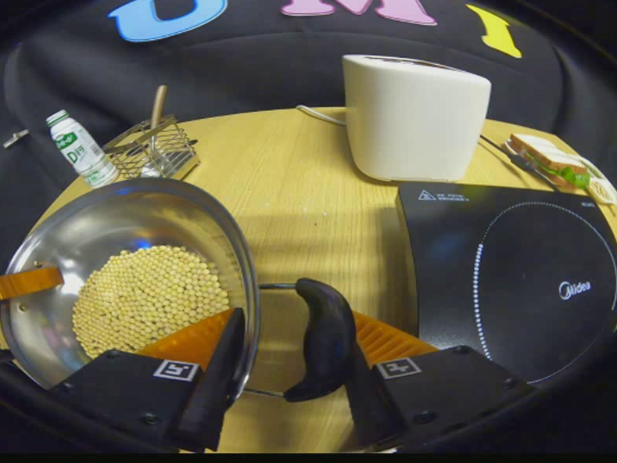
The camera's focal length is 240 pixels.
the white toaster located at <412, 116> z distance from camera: 17 cm
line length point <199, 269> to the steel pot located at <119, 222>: 11 cm
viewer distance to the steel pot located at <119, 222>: 19 cm
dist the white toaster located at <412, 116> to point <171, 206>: 23 cm
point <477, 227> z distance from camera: 15 cm
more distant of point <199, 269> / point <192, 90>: Point <192, 90>
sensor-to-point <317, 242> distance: 22 cm
